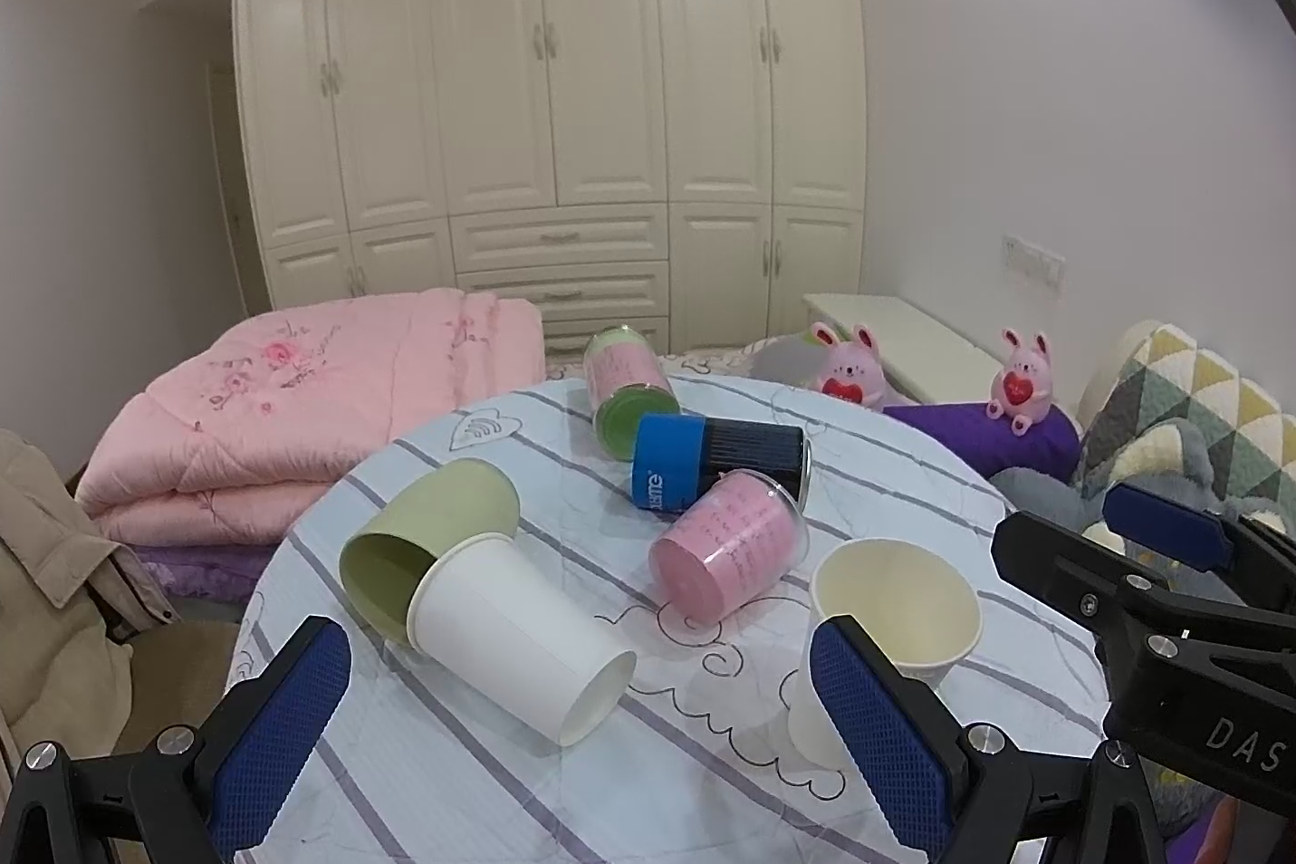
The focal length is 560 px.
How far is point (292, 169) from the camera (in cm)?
170.7
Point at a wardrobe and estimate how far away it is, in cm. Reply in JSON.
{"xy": [586, 91], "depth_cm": 161.0}
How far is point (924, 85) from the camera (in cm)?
120.7
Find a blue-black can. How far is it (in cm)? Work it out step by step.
Location: (681, 455)
Endpoints: (632, 464), (810, 464)
Span in the image = 810 - 632 = 178 px
Real span ≈ 11.1 cm
Depth = focal length × real span / span in the image = 560 × 11.1 / 178 = 34.9 cm
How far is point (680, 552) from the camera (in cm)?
27.0
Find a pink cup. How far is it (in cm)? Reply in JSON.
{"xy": [742, 536], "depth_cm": 27.1}
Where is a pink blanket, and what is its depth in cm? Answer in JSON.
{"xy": [238, 438], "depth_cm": 81.2}
